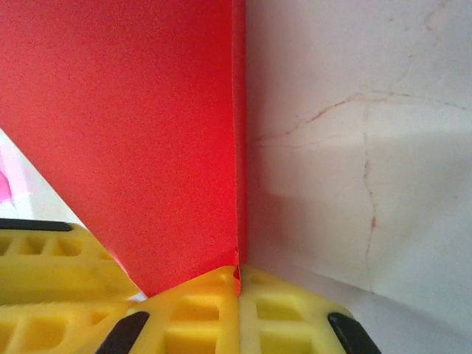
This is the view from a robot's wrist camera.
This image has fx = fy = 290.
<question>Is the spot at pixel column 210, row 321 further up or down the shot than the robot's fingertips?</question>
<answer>Down</answer>
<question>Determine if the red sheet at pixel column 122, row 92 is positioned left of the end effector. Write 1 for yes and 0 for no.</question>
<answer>1</answer>
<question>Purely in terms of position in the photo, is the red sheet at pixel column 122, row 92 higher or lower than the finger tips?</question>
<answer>Higher</answer>
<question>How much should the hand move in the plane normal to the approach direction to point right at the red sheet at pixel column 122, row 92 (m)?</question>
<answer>Left by 0.042 m, up by 0.053 m</answer>
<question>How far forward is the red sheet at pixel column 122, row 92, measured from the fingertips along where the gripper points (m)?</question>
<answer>Approximately 0.037 m</answer>
